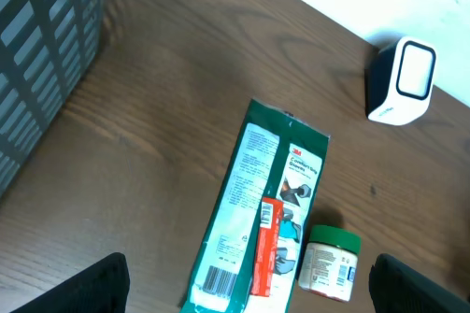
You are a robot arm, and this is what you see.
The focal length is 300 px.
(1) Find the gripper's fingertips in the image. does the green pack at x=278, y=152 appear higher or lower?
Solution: higher
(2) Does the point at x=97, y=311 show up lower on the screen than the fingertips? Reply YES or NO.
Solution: YES
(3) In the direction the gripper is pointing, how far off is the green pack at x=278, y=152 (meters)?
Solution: approximately 0.324 meters
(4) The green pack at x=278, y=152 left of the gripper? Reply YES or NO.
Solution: NO
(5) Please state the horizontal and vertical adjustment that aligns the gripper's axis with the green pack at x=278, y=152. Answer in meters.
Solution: right 0.045 meters; down 0.106 meters
